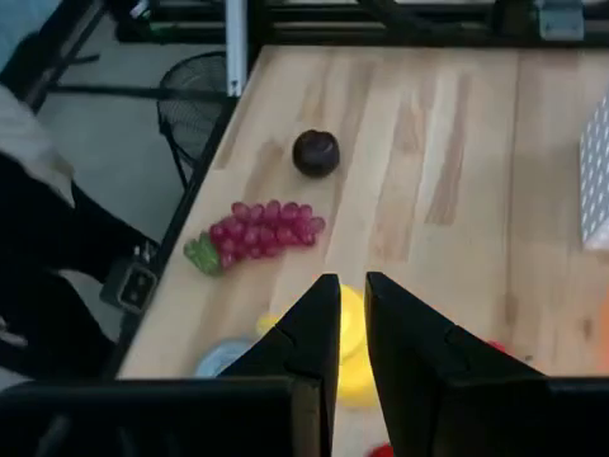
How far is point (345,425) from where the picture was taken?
37.4cm
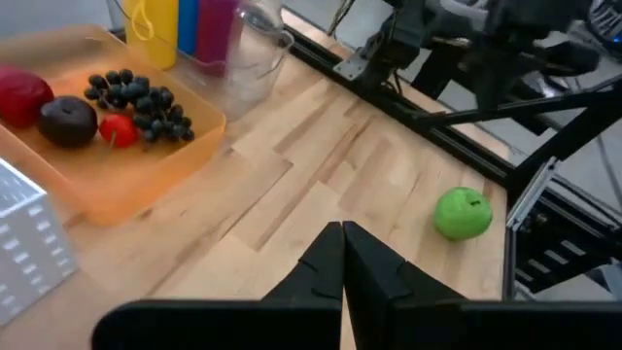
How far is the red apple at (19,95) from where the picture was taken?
33.9cm
